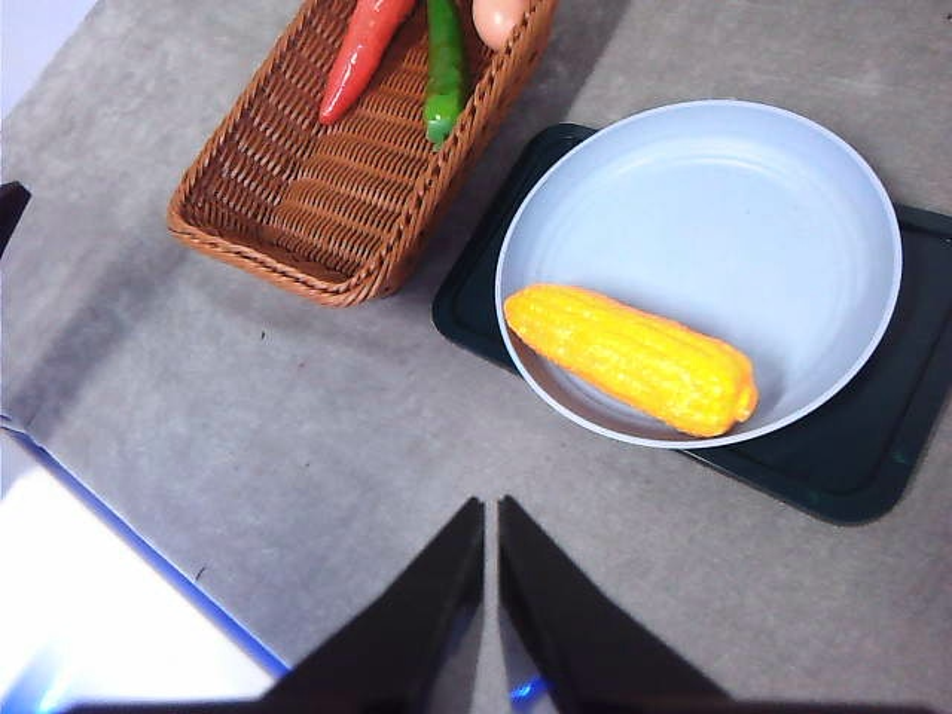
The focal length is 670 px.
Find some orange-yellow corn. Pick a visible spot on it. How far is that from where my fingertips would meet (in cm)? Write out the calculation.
Where the fingertips would meet: at (493, 516), depth: about 12.3 cm
Orange-yellow corn: at (632, 359), depth: about 31.0 cm
Ahead = object depth - fingertip depth = 31.0 - 12.3 = 18.7 cm
Right of the fingertips: about 6.6 cm
Down from the fingertips: about -2.8 cm
Straight-line distance = sqrt(ahead^2 + right^2 + down^2) = sqrt(18.7^2 + 6.6^2 + (-2.8)^2) = 20.0 cm
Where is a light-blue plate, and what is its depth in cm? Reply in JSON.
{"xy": [714, 195], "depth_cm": 37.5}
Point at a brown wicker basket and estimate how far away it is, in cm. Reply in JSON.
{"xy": [299, 208], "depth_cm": 48.1}
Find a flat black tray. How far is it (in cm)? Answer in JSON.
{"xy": [833, 463], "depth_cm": 30.7}
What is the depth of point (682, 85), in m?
0.422
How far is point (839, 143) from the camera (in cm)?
33.4
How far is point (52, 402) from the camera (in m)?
0.507
